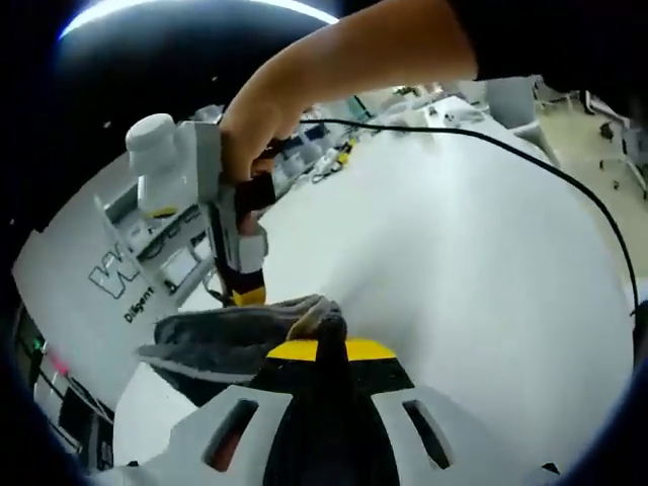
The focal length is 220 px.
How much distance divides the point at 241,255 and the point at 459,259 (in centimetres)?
20.4

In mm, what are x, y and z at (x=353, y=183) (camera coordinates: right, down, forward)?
(77, -173, 618)

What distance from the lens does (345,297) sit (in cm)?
25.5

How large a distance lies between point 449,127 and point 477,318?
60.8 cm

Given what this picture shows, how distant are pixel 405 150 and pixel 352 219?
0.356 m

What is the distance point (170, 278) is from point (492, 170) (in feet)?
8.288

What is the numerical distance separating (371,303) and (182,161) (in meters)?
0.218

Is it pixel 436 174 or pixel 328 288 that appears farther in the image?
pixel 436 174

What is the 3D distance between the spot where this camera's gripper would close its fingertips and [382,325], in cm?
8.9

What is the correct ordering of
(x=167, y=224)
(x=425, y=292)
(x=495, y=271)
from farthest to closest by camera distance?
(x=167, y=224) > (x=425, y=292) > (x=495, y=271)

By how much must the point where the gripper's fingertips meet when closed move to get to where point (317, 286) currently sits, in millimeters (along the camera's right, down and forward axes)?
(-12, 13, 188)

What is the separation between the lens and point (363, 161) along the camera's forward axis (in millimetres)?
797

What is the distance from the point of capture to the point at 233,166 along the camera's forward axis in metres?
0.153

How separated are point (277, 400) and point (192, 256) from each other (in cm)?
250.1

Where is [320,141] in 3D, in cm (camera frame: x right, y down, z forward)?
(-14.9, -208.3, 411.0)

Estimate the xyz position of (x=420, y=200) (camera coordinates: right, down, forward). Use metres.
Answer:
(0.150, -0.067, 0.322)

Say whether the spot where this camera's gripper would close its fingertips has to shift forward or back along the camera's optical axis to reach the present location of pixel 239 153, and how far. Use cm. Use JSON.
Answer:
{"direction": "forward", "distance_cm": 2.7}

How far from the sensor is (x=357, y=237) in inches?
13.95

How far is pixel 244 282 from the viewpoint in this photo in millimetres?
186

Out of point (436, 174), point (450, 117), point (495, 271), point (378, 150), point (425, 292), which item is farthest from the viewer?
point (378, 150)

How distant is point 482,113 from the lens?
465 millimetres

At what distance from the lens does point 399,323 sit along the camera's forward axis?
0.589ft

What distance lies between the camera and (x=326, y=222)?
19.74 inches

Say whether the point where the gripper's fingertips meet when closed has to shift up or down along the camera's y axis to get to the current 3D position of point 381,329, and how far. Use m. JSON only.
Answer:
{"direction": "down", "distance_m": 0.031}

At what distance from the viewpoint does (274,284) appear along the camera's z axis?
0.403 m

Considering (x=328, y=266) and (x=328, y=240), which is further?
(x=328, y=240)
